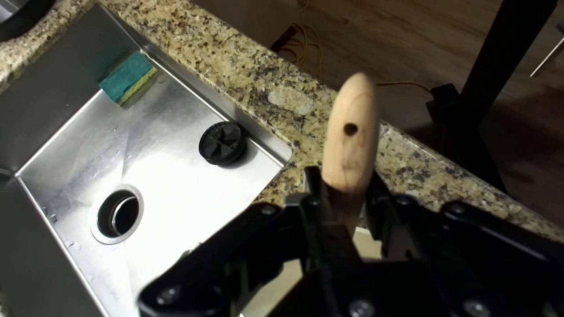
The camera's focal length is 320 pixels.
Q: If this photo were printed on thin paper and viewed from the front, which side would the sponge be on, left or right?
A) left
B) right
A: A)
Q: Which side edge of the image is the sponge not nearer to than the pale wooden handle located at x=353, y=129, left or right?
A) left
B) right
A: B)
Q: Taking the top-left corner as the origin, which would have the minimum y pixel coordinate, the sponge or the pale wooden handle?
A) the pale wooden handle
B) the sponge
A: B)
Q: At a constant speed, which of the sponge or the pale wooden handle would the camera reach later if heading straight for it?
A) the sponge
B) the pale wooden handle
A: A)
Q: Would the sponge need a longer hook than the pale wooden handle to pull it in to the camera?
A) yes
B) no
A: A)
Q: Looking from the bottom of the picture upward, is the sponge seen earlier than the pale wooden handle?
A) no
B) yes
A: A)
